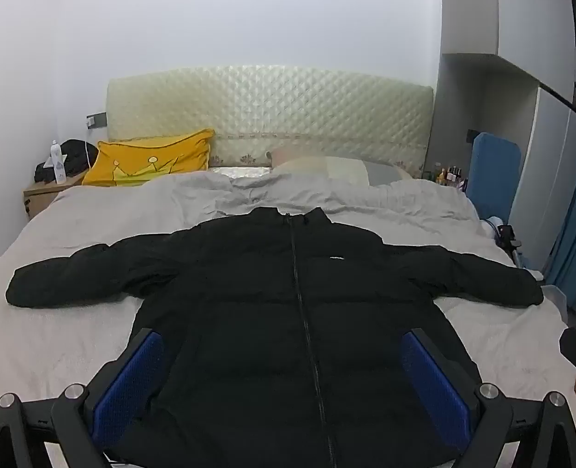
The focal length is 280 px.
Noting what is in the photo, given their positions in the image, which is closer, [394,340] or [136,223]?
[394,340]

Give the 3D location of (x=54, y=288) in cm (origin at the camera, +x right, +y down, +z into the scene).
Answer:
(-51.1, 11.3, 45.9)

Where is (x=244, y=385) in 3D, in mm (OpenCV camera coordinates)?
(-57, 202, 342)

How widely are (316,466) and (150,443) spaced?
0.196 m

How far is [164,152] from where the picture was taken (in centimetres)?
119.9

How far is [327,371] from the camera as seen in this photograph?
0.366 metres

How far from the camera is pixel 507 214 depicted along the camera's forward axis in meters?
1.174

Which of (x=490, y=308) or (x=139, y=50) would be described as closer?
(x=490, y=308)

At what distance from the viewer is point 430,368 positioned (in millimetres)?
83

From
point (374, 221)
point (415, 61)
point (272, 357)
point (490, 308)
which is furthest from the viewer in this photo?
point (415, 61)

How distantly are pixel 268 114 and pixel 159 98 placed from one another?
56.3 centimetres

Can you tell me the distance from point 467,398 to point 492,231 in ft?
4.426

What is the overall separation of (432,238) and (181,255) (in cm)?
74.2

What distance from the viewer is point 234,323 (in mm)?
446

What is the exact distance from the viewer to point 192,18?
43.20 inches

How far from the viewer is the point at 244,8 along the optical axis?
110.1cm

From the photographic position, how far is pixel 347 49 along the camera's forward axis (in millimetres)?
1238

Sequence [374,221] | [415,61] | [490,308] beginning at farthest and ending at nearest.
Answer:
[415,61]
[374,221]
[490,308]

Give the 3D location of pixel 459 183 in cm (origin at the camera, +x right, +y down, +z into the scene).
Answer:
(103.3, -31.5, 148.6)

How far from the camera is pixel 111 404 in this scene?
6.6cm

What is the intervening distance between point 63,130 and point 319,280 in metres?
1.793

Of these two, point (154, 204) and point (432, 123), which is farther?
point (432, 123)

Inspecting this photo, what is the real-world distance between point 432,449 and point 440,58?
1.700 m
